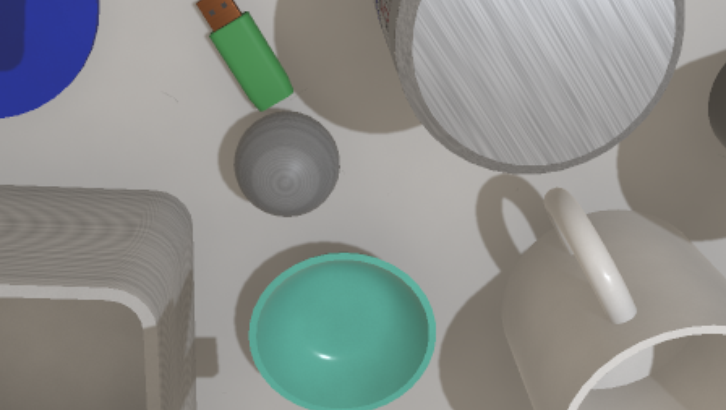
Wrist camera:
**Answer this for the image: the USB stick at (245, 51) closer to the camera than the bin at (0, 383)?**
Yes

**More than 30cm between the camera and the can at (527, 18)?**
No

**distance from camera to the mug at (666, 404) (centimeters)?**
Somewhere near 36.1cm.

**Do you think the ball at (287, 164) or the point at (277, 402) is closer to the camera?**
It's the ball at (287, 164).

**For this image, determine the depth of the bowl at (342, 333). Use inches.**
Close to 14.3in.

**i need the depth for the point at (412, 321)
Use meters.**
That's 0.354m.

